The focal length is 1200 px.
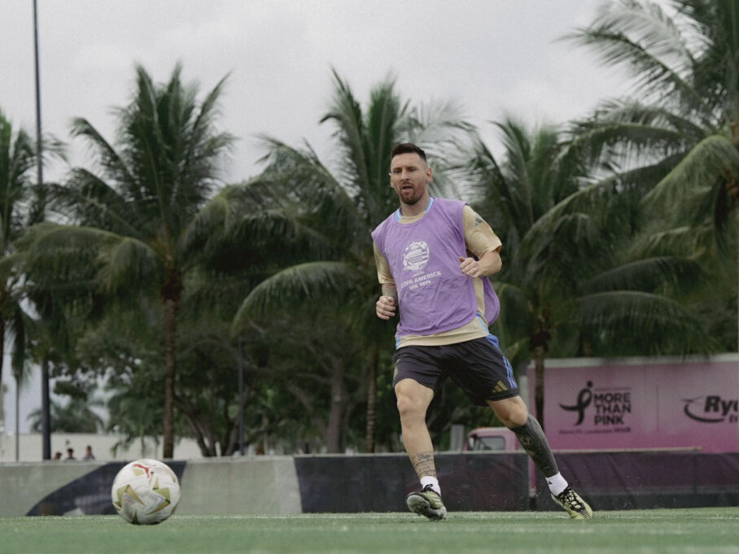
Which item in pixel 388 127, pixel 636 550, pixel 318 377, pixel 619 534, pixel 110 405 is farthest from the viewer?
pixel 110 405

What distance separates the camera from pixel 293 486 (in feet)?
55.7

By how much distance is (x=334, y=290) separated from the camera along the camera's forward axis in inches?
930

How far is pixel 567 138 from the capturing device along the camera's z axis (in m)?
21.7

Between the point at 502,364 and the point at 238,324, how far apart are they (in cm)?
1750

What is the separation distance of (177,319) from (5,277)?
4293 millimetres

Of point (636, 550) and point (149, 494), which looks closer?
point (636, 550)

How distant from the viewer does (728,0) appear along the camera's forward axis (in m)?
19.9

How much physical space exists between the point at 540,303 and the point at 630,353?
2.54 m

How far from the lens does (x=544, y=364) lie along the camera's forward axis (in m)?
24.9

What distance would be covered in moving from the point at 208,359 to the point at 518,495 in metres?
23.1

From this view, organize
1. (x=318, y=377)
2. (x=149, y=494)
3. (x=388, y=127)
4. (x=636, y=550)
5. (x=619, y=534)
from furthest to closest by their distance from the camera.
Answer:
1. (x=318, y=377)
2. (x=388, y=127)
3. (x=149, y=494)
4. (x=619, y=534)
5. (x=636, y=550)

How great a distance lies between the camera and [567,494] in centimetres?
670

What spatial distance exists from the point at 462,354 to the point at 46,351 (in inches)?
882

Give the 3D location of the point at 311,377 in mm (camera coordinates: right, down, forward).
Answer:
(-1768, 3042, 36377)

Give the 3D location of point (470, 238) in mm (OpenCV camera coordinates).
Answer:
(565, -215, 6730)

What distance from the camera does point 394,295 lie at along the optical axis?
6984 millimetres

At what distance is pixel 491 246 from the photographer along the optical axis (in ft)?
21.9

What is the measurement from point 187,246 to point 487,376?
1841 cm

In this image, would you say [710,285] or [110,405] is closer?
[710,285]

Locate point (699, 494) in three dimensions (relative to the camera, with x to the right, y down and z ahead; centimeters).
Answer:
(455, 300, 1649)

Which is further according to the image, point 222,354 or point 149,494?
point 222,354

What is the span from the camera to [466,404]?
40.7m
